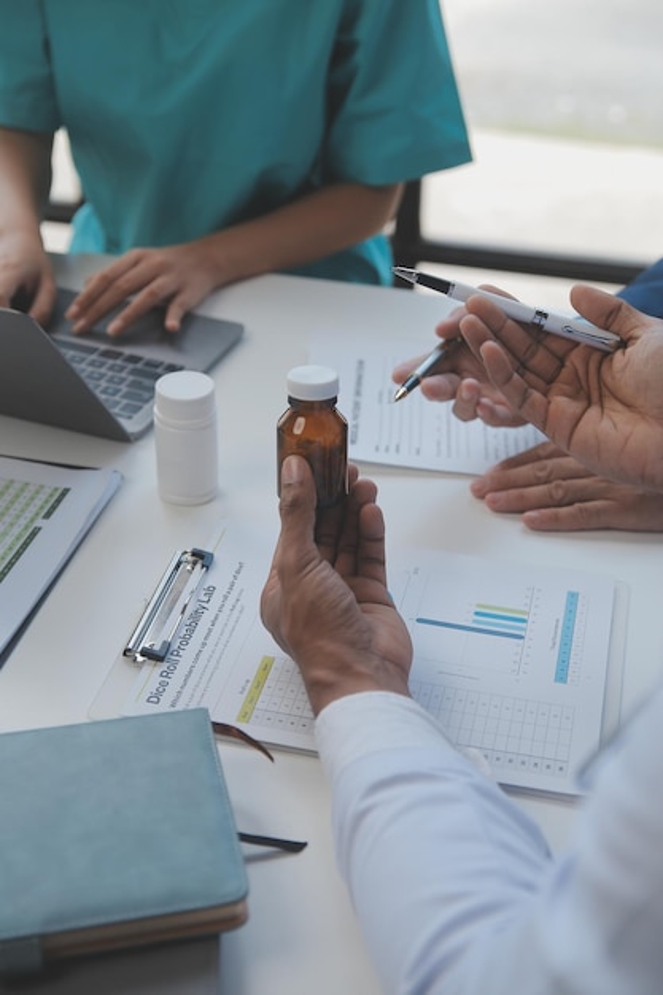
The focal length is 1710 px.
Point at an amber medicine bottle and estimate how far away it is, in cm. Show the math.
Pixel: (315, 431)
Opposite edges: (304, 366), (329, 506)
Size in pixels = sqrt((329 - 304)^2 + (506 - 366)^2) = 142 px
Real size: about 8.8 cm
Depth = focal length * real size / size in pixels = 1710 * 8.8 / 142 = 106.0 cm
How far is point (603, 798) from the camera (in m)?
0.72
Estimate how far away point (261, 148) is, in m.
1.44
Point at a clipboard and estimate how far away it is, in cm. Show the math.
Pixel: (155, 627)
Opposite edges: (97, 717), (202, 550)
Size in pixels = sqrt((202 - 97)^2 + (717 - 550)^2) = 197 px
Real size: about 11.7 cm
Depth = focal length * real size / size in pixels = 1710 * 11.7 / 197 = 101.6 cm
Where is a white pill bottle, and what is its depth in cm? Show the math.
Pixel: (186, 437)
Opposite edges: (183, 371), (188, 503)
Size in pixels = sqrt((188 - 183)^2 + (503 - 371)^2) = 132 px
Real size: about 8.6 cm
Depth = focal length * real size / size in pixels = 1710 * 8.6 / 132 = 111.4 cm
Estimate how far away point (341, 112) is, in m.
1.44
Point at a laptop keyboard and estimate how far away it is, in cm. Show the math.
Pixel: (116, 375)
Opposite edges: (56, 344), (153, 391)
Size in pixels = sqrt((153 - 56)^2 + (391 - 344)^2) = 108 px
Real size: about 8.0 cm
Depth = focal length * real size / size in pixels = 1710 * 8.0 / 108 = 126.7 cm
